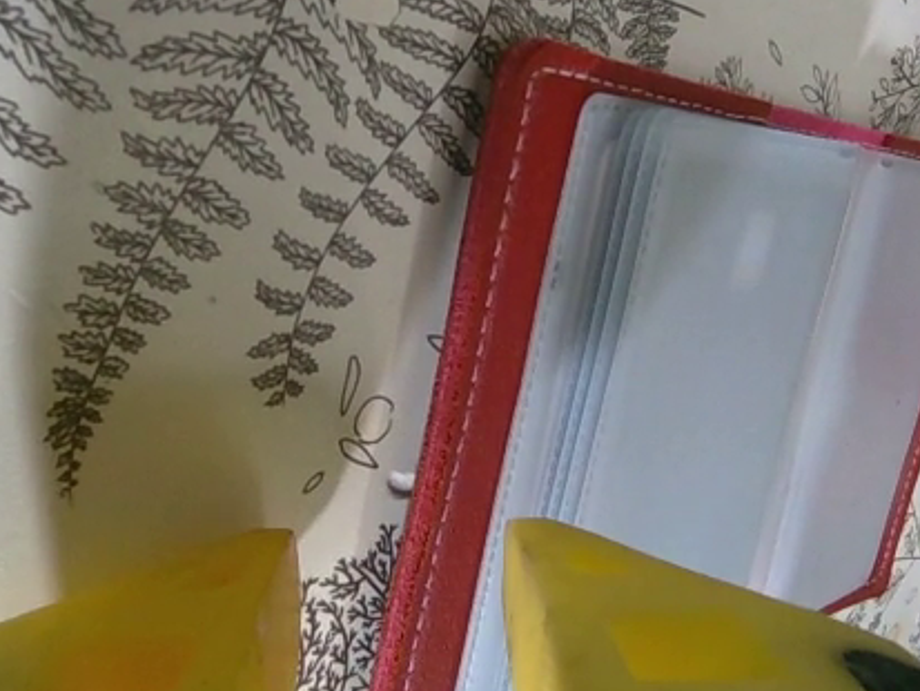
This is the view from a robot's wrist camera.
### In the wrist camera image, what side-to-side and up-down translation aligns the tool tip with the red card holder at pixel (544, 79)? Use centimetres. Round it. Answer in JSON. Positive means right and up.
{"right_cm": 2, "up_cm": 5}

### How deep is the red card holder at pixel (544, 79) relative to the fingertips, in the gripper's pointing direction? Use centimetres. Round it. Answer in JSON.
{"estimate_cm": 2}

